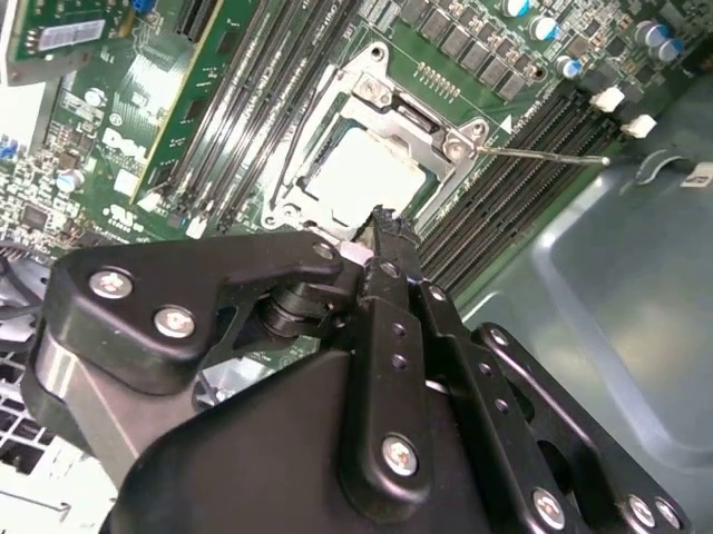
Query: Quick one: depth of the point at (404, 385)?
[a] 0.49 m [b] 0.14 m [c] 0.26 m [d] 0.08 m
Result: [d]
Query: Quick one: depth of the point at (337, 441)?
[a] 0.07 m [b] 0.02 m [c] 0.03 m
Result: [a]
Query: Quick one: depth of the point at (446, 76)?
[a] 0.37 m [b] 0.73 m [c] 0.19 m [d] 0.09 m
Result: [c]
